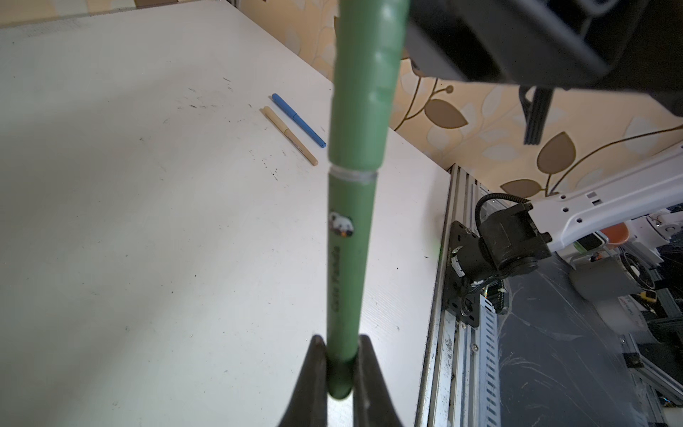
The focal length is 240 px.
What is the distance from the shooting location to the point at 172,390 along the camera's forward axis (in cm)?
21.4

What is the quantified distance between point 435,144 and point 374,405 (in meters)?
0.680

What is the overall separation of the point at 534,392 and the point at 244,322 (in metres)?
0.456

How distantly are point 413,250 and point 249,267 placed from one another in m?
0.276

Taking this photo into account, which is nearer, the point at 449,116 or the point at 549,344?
the point at 549,344

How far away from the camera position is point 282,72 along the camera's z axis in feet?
1.725

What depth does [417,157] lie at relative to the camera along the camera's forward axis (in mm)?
589

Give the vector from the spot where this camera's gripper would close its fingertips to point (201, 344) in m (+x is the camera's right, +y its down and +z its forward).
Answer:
(-0.139, 0.072, 0.144)

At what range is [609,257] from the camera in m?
0.550

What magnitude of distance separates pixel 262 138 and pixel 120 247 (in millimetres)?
240

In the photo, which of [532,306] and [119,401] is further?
[532,306]

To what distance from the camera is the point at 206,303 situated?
25.7 centimetres

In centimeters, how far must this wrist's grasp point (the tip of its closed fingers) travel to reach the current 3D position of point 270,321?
20.9

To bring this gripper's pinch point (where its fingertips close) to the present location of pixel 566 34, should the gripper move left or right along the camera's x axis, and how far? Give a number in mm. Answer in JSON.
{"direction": "right", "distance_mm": 47}

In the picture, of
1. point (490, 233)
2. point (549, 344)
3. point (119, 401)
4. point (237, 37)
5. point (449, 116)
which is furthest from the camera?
point (449, 116)

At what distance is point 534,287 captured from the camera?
519 mm

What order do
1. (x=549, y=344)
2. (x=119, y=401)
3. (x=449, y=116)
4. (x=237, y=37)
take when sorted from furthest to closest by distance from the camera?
(x=449, y=116)
(x=237, y=37)
(x=549, y=344)
(x=119, y=401)

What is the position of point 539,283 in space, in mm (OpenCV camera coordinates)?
(446, 148, 533)

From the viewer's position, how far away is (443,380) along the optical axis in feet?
1.068

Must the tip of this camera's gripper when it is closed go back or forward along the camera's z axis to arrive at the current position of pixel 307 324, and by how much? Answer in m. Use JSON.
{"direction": "forward", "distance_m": 0.196}

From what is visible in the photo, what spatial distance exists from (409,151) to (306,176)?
0.304 metres

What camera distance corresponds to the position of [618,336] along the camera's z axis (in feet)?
1.850

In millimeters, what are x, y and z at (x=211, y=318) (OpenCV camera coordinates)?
(-137, 104, 252)

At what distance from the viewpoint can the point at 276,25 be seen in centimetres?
63.1

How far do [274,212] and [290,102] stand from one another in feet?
0.827

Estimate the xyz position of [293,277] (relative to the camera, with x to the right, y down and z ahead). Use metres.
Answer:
(-0.062, 0.079, 0.311)

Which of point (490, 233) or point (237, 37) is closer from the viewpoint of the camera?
point (490, 233)
